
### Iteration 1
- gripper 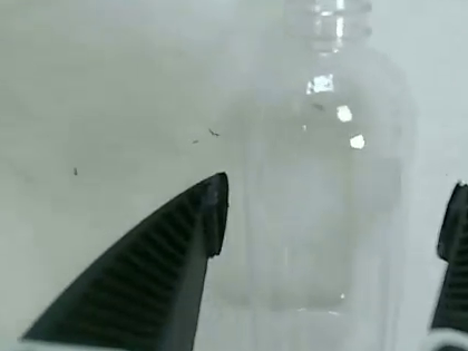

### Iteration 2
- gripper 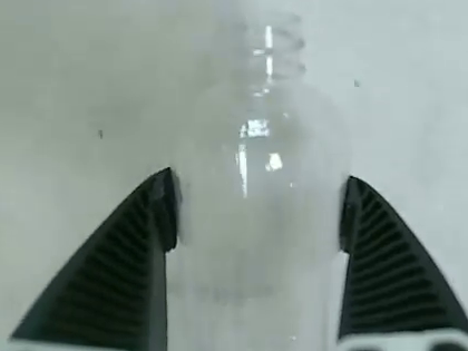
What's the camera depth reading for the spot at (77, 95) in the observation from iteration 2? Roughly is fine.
Around 149 mm.

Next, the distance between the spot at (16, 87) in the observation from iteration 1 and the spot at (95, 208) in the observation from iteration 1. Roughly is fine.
Around 43 mm.

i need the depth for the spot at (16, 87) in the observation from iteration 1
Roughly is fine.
Around 150 mm.

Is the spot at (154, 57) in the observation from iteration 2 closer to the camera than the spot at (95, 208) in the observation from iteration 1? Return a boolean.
True

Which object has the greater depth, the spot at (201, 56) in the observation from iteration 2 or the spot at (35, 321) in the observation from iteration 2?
The spot at (201, 56) in the observation from iteration 2.

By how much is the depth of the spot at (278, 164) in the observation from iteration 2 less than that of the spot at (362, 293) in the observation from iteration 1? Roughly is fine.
27 mm.

